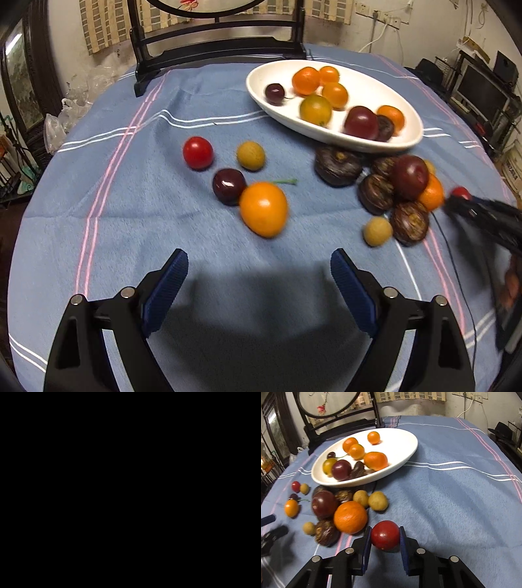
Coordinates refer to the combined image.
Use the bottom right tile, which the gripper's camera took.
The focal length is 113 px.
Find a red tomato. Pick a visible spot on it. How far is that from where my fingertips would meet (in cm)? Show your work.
Where the fingertips would meet: at (386, 532), depth ≈ 12.9 cm
Red tomato: at (385, 534), depth ≈ 10.0 cm
Ahead = object depth − fingertip depth = 10.0 − 12.9 = -2.9 cm
Right of the fingertips ≈ -0.2 cm
Down from the fingertips ≈ -0.5 cm
Straight-line distance = √(ahead² + right² + down²) = √((-2.9)² + (-0.2)² + (-0.5)²) = 2.9 cm
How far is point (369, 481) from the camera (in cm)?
17.0
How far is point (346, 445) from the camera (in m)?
0.251
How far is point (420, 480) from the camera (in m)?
0.182
